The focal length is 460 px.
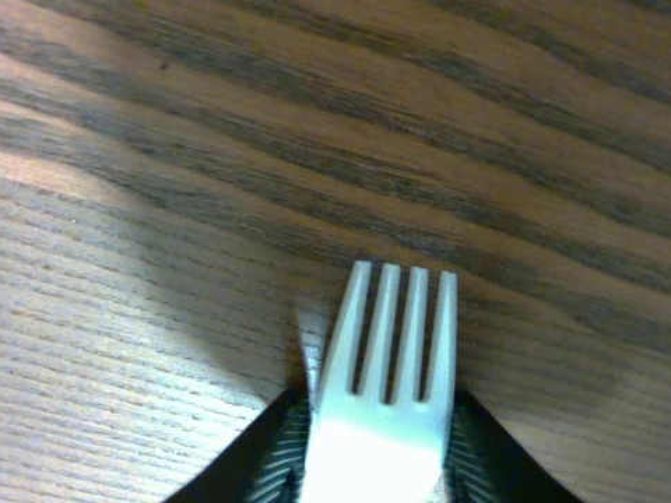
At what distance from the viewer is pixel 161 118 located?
0.250 feet

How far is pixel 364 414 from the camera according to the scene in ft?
0.283

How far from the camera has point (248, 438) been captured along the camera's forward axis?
72 mm

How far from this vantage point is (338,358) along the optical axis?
0.283 feet

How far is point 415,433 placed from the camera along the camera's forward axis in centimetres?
8.6

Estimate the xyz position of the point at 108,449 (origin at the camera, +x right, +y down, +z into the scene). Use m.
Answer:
(-0.051, 0.045, 0.106)

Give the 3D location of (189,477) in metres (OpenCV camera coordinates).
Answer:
(-0.034, 0.053, 0.108)

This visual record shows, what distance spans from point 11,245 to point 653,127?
114 mm

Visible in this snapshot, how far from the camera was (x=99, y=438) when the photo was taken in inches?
4.13

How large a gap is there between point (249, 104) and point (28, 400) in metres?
0.081

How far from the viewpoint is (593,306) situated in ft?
0.277

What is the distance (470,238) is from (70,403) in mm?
91

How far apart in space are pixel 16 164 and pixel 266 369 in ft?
0.190

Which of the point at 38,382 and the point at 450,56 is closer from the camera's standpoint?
the point at 450,56

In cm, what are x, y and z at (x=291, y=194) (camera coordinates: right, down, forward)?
(-0.7, -1.0, 8.0)

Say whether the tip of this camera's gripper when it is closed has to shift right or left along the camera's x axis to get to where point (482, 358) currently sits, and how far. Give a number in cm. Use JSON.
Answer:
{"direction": "right", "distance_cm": 2.4}

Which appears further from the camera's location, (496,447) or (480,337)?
(480,337)

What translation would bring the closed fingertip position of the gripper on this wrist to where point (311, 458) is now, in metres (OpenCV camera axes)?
(-0.011, 0.008, -0.004)

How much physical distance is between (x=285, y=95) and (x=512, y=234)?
46 millimetres

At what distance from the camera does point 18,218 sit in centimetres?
8.5

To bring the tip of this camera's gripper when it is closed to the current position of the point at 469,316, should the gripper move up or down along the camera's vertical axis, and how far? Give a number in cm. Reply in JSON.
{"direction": "up", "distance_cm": 2.1}

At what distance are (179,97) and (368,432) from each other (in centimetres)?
6.8

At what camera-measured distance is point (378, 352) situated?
8.5 centimetres

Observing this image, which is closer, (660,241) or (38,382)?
(660,241)

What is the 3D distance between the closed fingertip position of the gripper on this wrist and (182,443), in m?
0.043
